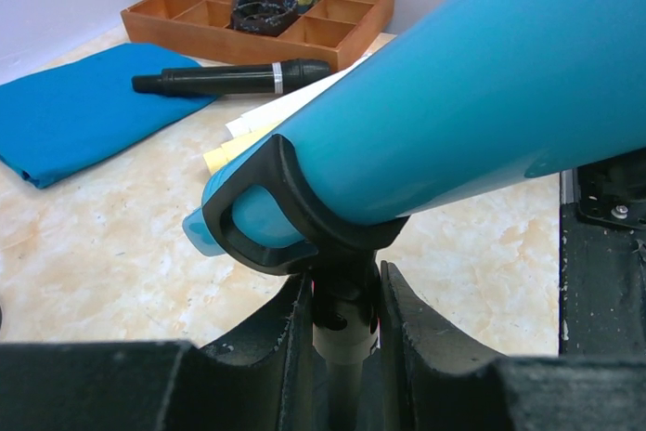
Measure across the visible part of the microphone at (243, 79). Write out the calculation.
Physical size ≈ 23.5 cm
Edge pixels: (133, 88), (329, 73)
Size in pixels = √((329 - 133)² + (88 - 73)²) = 197 px
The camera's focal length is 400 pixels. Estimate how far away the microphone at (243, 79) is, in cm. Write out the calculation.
Distance = focal length · physical size / size in pixels = 400 · 23.5 / 197 = 47.7 cm
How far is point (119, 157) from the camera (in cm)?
43.2
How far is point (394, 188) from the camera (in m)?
0.080
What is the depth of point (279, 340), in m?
0.081
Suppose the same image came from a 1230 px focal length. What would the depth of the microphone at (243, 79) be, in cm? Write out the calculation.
Distance = focal length · physical size / size in pixels = 1230 · 23.5 / 197 = 146.7 cm
